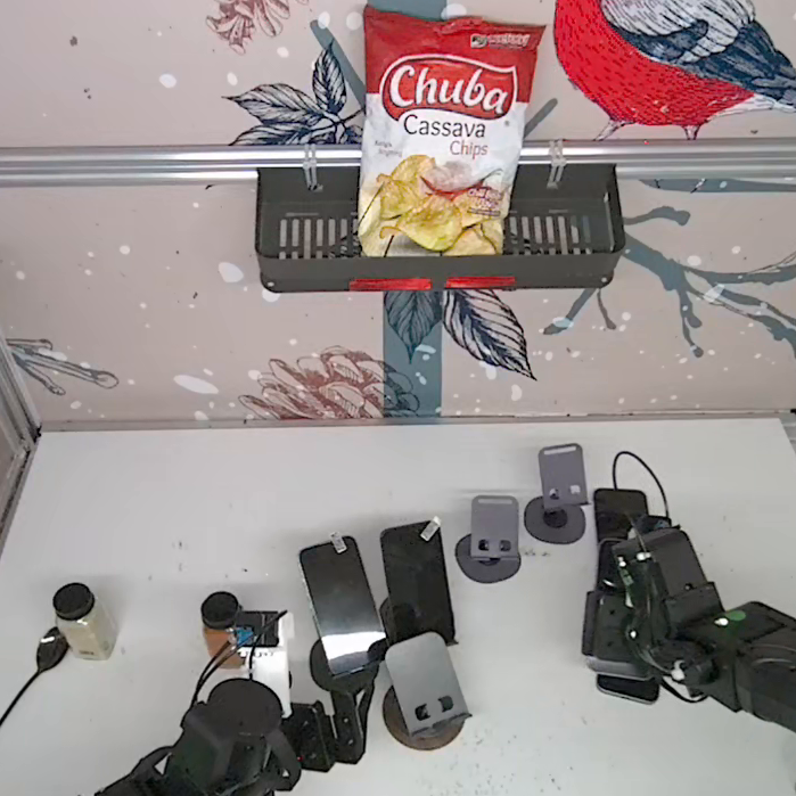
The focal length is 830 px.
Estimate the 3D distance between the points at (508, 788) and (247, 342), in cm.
69.0
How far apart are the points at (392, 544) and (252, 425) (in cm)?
42.6
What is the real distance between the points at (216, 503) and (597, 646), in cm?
56.4
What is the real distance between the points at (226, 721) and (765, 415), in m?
1.01
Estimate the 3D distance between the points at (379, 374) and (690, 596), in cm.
64.6
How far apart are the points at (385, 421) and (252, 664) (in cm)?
64.4
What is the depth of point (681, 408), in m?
1.28
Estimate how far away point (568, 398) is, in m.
1.26
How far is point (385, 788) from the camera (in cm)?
88.6
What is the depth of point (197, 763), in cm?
59.9
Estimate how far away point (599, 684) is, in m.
0.96
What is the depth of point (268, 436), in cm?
126.2
